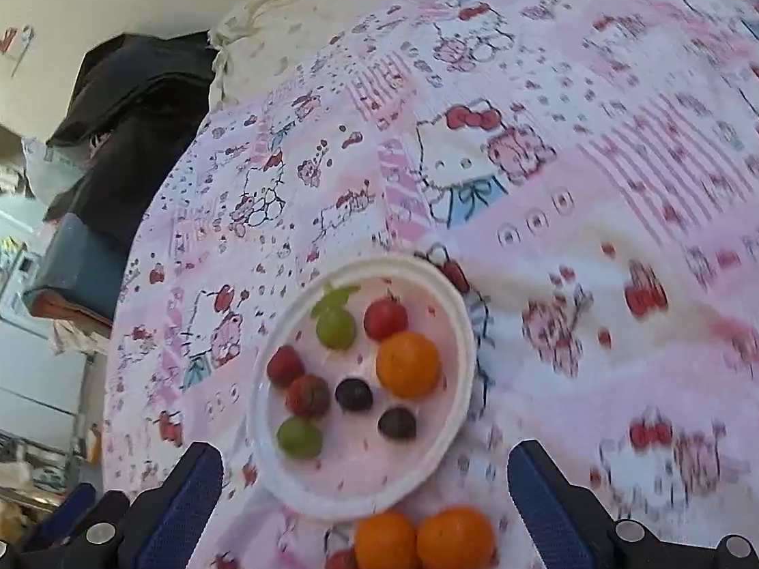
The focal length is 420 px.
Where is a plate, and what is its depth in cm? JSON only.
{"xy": [360, 473], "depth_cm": 28.5}
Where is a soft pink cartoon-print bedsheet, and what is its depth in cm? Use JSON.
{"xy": [645, 128], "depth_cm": 20.9}
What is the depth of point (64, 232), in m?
0.568
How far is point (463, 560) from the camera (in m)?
0.192
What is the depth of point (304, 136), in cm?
49.9
